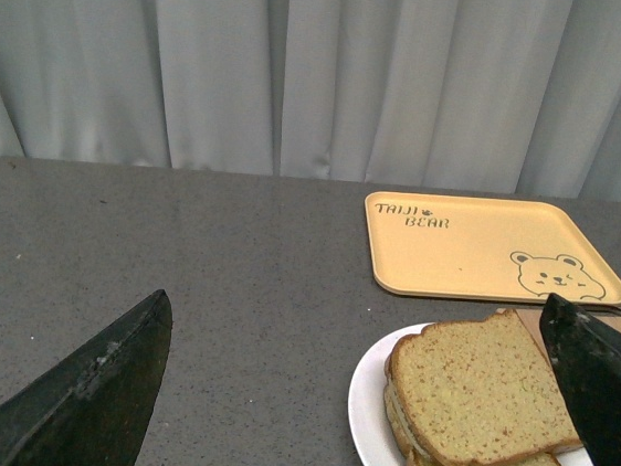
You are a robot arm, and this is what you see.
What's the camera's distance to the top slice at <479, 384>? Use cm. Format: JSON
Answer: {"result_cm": 33.5}
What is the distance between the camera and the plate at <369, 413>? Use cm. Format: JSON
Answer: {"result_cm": 36.0}
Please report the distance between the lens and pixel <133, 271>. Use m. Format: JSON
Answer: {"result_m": 0.527}
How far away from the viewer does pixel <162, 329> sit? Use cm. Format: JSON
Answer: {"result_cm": 9.4}
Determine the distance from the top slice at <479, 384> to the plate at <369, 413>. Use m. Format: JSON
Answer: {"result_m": 0.090}
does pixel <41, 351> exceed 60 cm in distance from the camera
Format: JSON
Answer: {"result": false}
